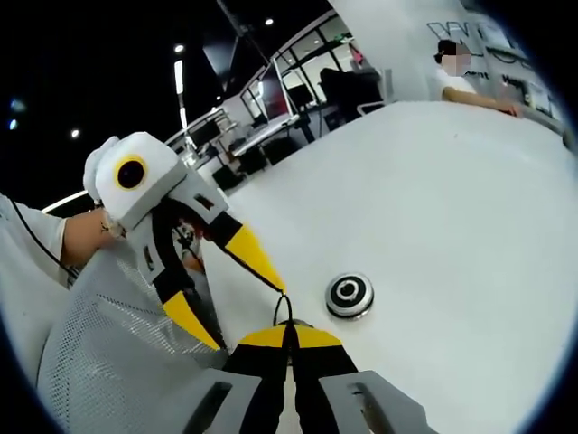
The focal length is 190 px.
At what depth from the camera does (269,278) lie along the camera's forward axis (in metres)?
0.123

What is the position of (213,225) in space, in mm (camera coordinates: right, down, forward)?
(-55, -3, 129)

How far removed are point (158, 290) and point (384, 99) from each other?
1972 millimetres

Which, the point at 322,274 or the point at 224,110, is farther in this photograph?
the point at 224,110

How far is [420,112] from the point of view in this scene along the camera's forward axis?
48.1cm

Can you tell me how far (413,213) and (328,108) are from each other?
6.469 feet

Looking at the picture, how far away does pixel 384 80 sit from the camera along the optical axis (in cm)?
122.3

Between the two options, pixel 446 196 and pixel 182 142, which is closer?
pixel 446 196

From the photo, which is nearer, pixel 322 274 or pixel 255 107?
pixel 322 274

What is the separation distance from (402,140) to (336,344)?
0.453 metres

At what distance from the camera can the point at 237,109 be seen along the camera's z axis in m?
4.496

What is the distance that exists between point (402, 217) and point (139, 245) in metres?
0.275

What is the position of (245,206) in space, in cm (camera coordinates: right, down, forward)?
(-11.0, -5.4, 44.4)

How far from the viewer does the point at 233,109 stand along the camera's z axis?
445.9cm

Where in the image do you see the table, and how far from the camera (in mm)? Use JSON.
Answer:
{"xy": [433, 200], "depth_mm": 197}

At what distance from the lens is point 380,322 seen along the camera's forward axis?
13.4 centimetres

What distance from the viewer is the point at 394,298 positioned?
142mm

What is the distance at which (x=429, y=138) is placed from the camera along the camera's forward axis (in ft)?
1.040
